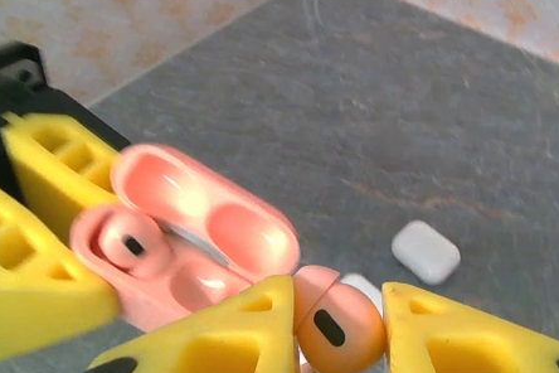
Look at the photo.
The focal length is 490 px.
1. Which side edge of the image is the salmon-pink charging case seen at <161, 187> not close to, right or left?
right
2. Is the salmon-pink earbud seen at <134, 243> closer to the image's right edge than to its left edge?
no
